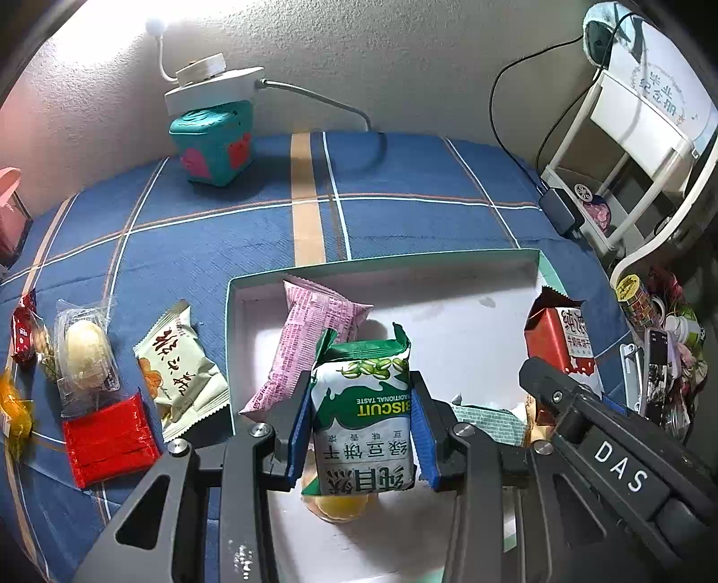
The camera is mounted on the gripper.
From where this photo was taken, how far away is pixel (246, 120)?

That's 22.8 centimetres.

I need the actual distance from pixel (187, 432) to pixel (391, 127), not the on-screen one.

Just about 44.7 centimetres.

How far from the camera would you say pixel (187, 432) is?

15.1 centimetres.

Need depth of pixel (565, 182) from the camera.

43.3 centimetres.

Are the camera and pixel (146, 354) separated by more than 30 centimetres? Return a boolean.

False

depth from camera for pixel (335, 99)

29.8 centimetres or so.

